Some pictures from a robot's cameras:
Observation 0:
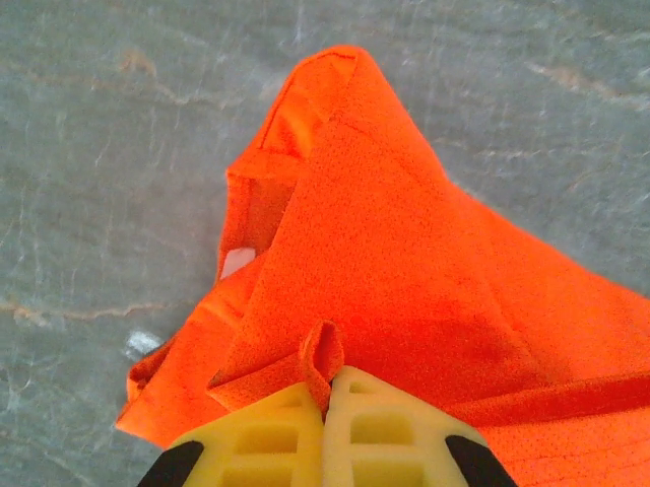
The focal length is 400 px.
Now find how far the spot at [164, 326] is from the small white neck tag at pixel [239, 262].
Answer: approx. 0.058 meters
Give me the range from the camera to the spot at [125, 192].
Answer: approx. 0.216 meters
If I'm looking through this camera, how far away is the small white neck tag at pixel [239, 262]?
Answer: approx. 0.216 meters
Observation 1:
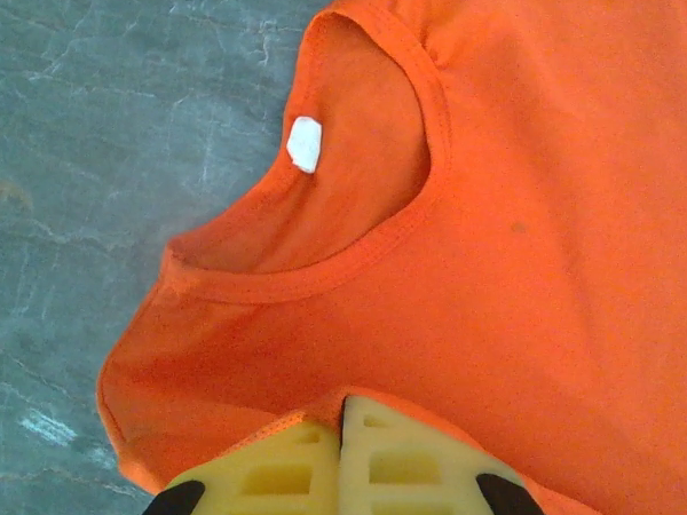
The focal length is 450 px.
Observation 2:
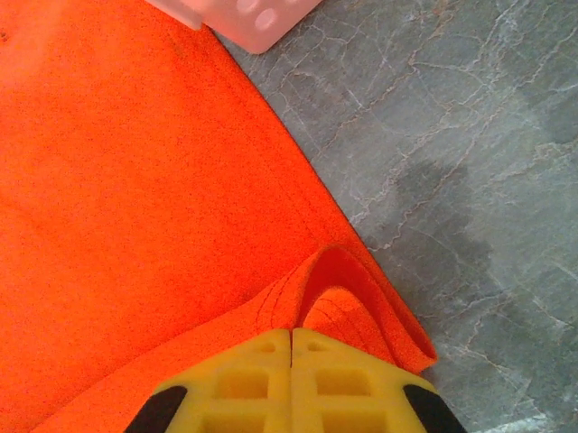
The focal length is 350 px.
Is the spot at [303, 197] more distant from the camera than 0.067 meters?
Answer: yes
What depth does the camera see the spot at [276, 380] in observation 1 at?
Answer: approx. 0.227 meters
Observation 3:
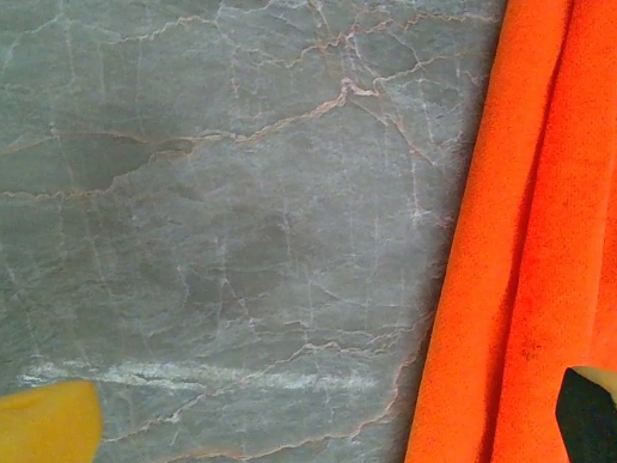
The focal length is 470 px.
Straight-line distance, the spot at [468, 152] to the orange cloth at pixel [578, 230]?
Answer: approx. 0.051 meters
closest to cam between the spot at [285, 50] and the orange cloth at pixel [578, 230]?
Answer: the spot at [285, 50]
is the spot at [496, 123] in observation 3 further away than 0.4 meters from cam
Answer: no
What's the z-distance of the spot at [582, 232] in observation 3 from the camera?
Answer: approx. 0.174 meters
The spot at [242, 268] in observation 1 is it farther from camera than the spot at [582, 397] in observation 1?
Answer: no
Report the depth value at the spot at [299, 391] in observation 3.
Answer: approx. 0.169 meters
